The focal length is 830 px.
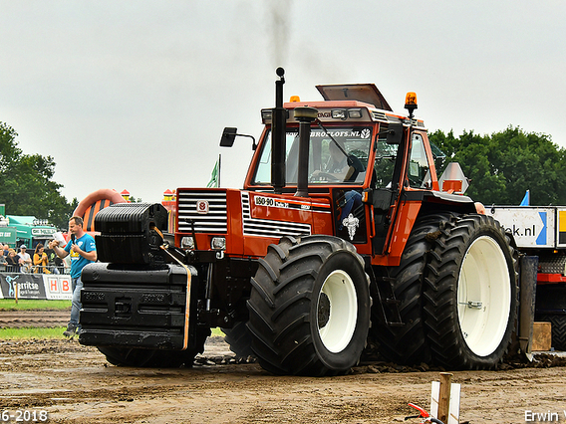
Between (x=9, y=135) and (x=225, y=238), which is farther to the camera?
(x=9, y=135)

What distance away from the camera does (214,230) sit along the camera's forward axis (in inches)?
324

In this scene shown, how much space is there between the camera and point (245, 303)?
27.8 ft

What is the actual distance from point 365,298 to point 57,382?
3.11 m

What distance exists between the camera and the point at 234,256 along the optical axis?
8275 millimetres

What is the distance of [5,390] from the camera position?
685 cm

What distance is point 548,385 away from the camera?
27.3ft

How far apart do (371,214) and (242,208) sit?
70.5 inches

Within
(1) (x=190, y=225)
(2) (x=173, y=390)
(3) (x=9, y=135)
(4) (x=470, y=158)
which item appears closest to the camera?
(2) (x=173, y=390)

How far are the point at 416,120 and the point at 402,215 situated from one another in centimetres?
139

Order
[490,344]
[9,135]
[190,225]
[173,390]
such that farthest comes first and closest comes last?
1. [9,135]
2. [490,344]
3. [190,225]
4. [173,390]

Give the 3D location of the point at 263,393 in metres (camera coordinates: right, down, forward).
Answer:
(-0.16, 1.50, 6.87)

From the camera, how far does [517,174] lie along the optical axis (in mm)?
67994

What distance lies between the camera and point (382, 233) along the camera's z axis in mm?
9426

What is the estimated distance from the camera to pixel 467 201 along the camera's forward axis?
10.5 meters

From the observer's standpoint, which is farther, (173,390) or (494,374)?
(494,374)

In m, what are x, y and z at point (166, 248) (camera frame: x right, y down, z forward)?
(-1.12, 0.35, 8.03)

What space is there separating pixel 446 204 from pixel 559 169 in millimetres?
61747

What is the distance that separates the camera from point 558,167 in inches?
2699

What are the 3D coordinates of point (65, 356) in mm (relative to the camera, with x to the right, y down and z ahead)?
(-2621, 1746, 10056)

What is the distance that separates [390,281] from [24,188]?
71.3 m

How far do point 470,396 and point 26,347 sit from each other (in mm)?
6350

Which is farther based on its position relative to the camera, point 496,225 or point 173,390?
point 496,225
